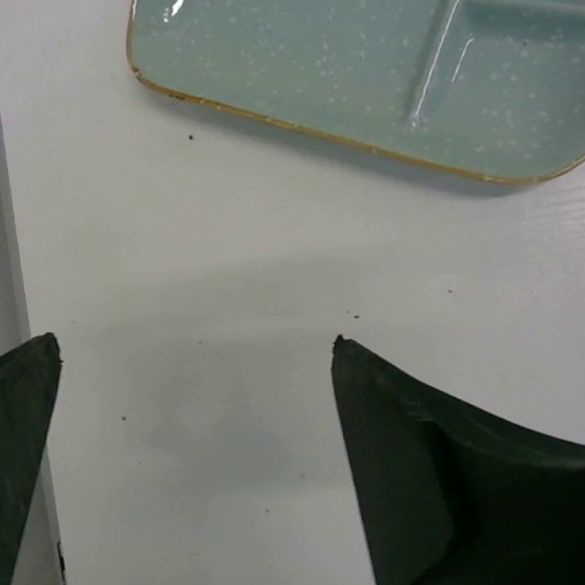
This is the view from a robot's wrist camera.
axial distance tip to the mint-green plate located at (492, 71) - 12.5 centimetres
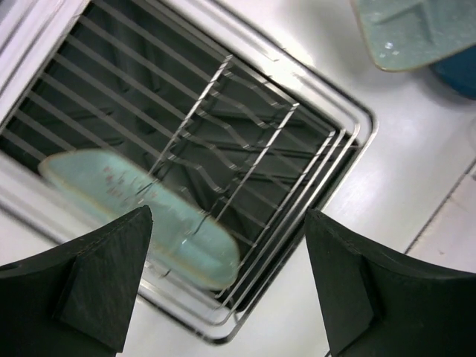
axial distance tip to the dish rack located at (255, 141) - 23.0 centimetres
